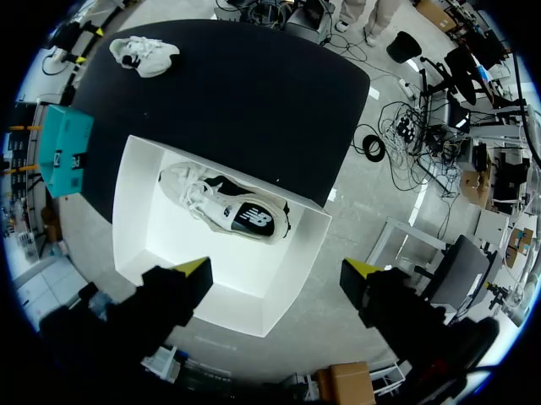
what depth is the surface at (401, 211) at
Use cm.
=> roughly 124.2 centimetres
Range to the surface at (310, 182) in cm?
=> roughly 39.0 centimetres
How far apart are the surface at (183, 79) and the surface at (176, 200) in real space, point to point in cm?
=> roughly 31.0 centimetres
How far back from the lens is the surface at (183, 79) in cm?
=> roughly 33.4 centimetres
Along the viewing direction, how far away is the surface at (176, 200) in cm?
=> roughly 31.6 centimetres
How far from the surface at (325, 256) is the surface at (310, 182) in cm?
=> roughly 105.6 centimetres
